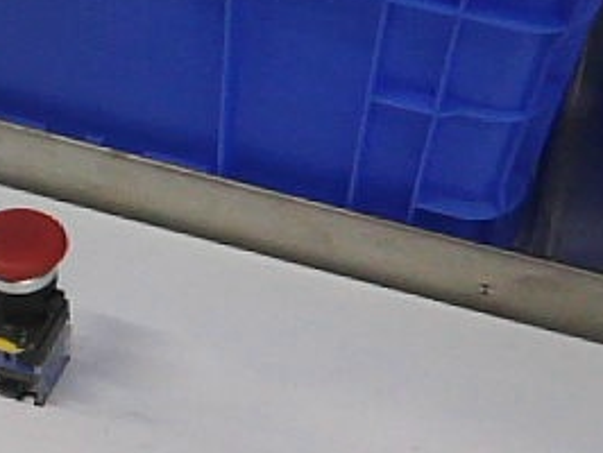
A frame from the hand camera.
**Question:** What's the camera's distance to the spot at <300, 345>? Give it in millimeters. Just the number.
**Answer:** 489

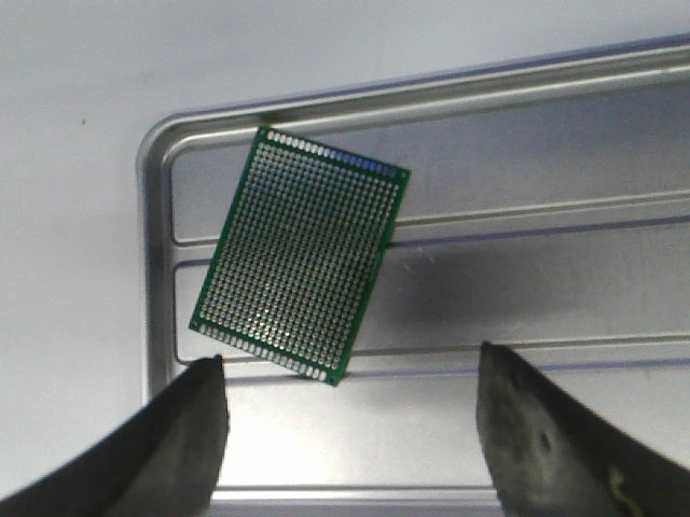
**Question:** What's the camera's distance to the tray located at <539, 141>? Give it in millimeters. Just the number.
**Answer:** 173

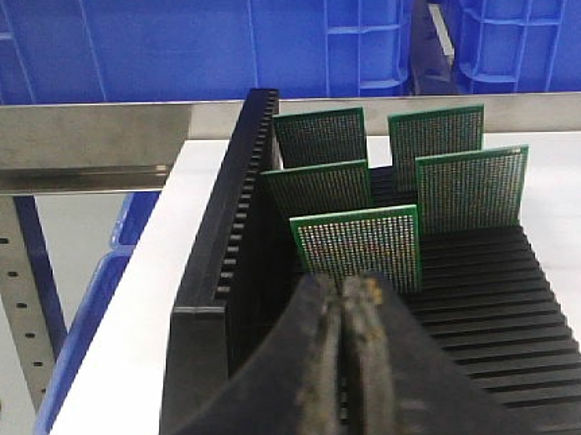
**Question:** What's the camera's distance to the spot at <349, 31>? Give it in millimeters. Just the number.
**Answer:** 540

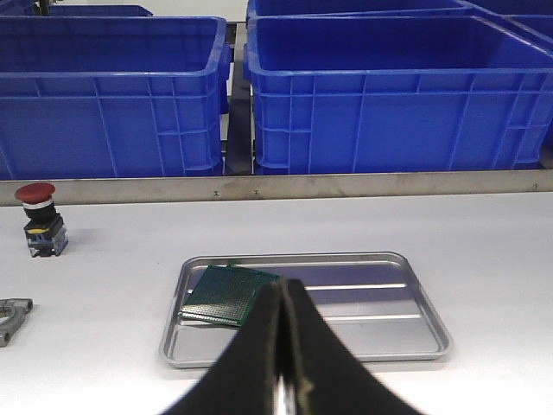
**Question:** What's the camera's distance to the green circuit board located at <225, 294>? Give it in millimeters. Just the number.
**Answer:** 409

